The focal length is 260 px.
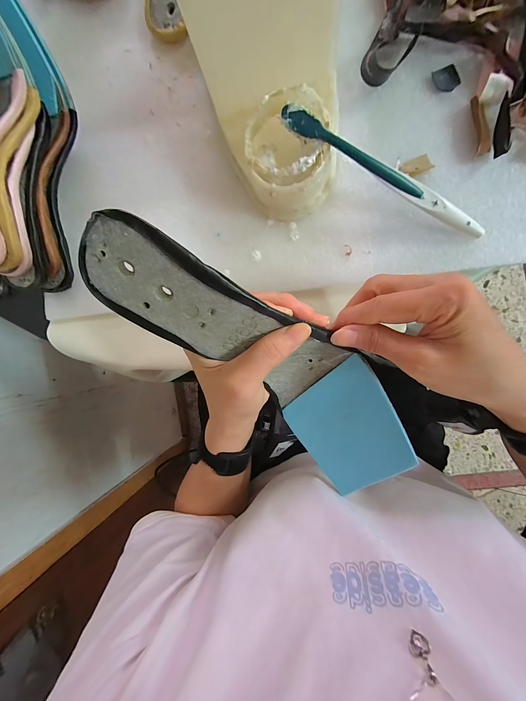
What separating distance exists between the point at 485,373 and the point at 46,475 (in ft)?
2.187

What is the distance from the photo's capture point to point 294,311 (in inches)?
6.47

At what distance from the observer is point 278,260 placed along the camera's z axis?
0.818 ft

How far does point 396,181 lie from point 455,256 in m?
0.084

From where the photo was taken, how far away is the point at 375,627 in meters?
0.141

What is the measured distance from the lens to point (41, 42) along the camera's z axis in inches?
8.58

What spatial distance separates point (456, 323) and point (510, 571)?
0.516 ft

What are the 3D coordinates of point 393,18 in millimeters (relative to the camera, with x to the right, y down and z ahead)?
(112, -284, 218)

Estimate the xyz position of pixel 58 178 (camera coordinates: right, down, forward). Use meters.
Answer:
(-0.204, -0.171, 0.254)

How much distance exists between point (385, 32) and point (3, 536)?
79.8 cm

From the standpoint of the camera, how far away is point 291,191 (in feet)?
0.680

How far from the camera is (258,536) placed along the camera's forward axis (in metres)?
0.195

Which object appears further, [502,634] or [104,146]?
[104,146]

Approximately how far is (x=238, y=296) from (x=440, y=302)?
0.111 m

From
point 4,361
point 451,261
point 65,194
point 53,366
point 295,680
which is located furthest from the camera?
point 53,366

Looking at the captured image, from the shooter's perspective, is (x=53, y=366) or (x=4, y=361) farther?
(x=53, y=366)

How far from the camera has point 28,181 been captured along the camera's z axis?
0.763 ft

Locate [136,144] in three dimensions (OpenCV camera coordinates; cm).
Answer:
(-13.0, -21.1, 26.1)

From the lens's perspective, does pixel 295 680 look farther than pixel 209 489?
No

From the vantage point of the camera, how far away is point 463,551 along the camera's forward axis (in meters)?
0.169

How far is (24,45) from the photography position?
8.38 inches

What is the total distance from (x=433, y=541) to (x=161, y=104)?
0.448m

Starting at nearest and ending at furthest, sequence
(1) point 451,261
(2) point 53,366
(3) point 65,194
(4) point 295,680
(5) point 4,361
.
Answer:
(4) point 295,680, (1) point 451,261, (3) point 65,194, (5) point 4,361, (2) point 53,366
